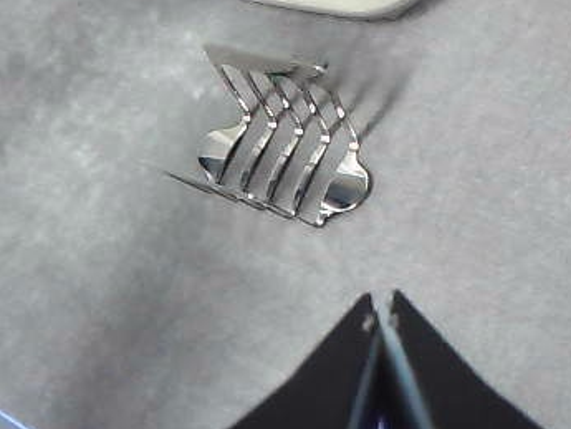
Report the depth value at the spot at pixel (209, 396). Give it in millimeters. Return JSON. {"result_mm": 397}
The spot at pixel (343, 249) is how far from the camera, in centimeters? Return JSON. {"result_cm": 39.4}
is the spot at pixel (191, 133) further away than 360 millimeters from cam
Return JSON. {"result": true}
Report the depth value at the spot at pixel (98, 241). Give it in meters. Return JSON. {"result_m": 0.467}
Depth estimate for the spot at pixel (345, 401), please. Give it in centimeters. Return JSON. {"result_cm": 9.2}
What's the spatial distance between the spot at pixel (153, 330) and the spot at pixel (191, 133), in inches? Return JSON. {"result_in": 4.8}
